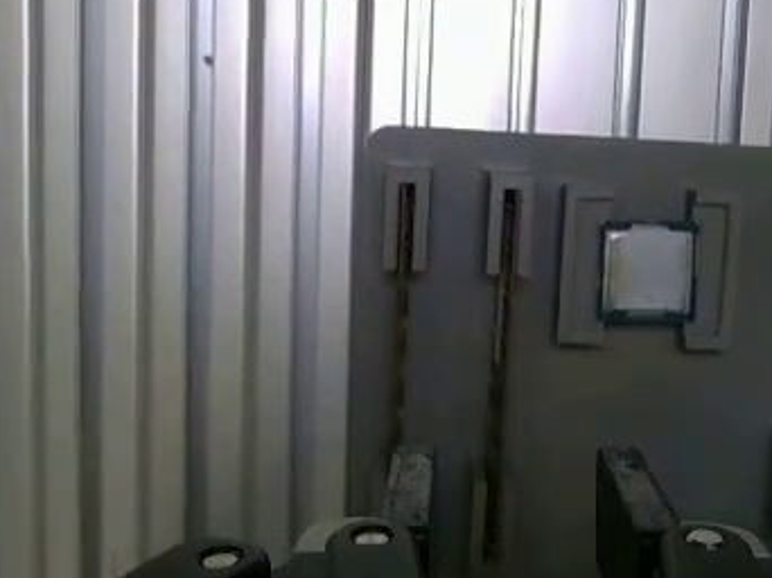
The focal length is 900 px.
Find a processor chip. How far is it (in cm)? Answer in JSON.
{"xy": [648, 269], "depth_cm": 32.0}
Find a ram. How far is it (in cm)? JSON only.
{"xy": [497, 357], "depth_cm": 32.9}
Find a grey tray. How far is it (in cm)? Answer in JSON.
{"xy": [746, 197], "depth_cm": 33.0}
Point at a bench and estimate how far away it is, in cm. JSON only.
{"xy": [71, 244], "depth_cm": 33.2}
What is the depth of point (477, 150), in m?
0.32
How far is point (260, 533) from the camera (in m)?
0.34
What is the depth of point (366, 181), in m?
0.33
